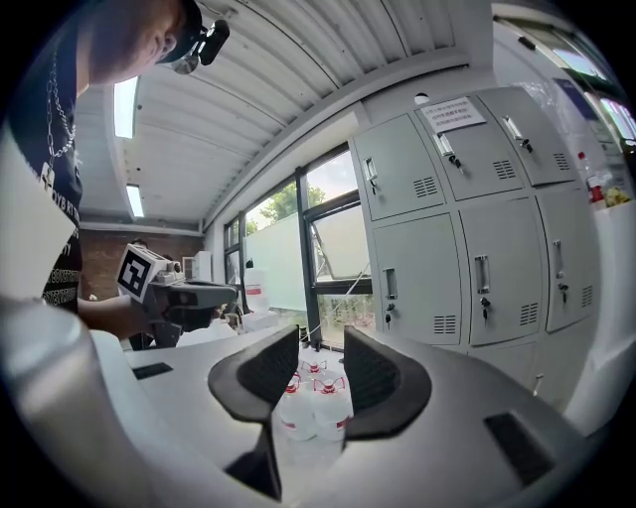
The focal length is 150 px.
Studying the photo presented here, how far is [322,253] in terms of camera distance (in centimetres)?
170.6

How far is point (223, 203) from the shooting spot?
2606mm

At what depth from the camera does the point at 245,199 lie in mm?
2445

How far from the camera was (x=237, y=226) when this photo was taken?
3.135m

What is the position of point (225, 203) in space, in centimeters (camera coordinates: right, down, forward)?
(-186.8, -98.1, 263.2)

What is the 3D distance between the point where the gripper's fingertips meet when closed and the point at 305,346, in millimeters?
1820

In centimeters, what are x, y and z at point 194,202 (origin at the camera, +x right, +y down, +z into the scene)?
(-275.7, -111.2, 267.2)

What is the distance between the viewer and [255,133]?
1.472m

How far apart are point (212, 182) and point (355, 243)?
8.658 feet

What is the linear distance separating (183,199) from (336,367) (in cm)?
392.4

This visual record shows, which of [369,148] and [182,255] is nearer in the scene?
[369,148]

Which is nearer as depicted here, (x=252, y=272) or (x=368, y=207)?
(x=368, y=207)

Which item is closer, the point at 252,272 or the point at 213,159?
the point at 252,272

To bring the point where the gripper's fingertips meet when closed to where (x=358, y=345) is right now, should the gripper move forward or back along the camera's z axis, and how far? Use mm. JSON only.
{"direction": "back", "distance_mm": 19}

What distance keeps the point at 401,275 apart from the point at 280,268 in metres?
1.804

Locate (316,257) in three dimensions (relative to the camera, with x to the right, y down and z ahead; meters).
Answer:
(-0.027, 0.053, 1.744)

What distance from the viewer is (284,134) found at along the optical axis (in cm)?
144.3

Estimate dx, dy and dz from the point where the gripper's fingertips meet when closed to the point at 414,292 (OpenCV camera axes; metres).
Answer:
(0.320, 0.075, 0.325)

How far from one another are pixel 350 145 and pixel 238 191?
2380 mm

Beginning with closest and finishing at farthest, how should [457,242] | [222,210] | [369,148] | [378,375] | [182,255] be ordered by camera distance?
[378,375] < [457,242] < [369,148] < [222,210] < [182,255]

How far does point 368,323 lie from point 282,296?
121.3cm

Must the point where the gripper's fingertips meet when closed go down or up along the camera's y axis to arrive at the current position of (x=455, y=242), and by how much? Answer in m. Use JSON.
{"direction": "up", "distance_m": 0.085}

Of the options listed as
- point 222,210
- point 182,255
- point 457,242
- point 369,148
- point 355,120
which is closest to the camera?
point 457,242

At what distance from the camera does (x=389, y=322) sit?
0.478 m

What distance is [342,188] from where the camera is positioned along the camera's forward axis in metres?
1.537

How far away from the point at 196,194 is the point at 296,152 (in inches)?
93.91

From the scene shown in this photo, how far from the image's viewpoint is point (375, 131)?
1.703ft
